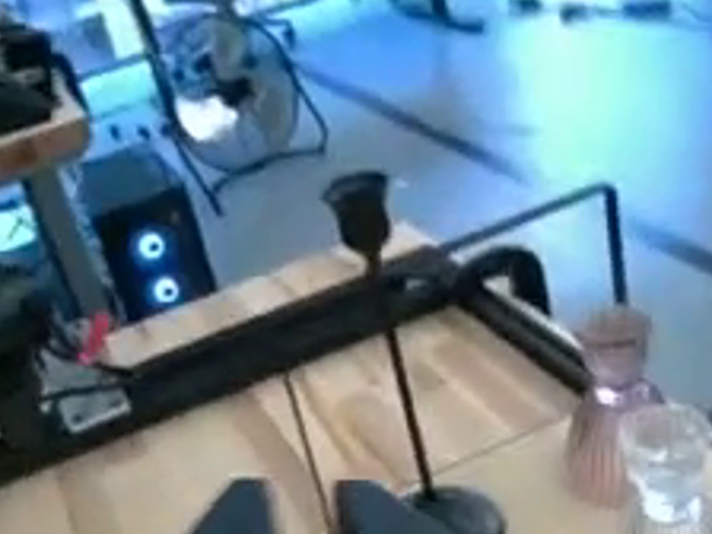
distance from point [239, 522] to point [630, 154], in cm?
Best guess: 342.7cm.
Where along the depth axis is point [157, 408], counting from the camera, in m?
0.797m from the camera.
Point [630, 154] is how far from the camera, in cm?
About 339.3cm from the camera.
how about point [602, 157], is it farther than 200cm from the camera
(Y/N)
Y
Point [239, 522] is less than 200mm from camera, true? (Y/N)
Y
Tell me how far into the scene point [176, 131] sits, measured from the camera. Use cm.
The camera is 381.8cm from point [176, 131].
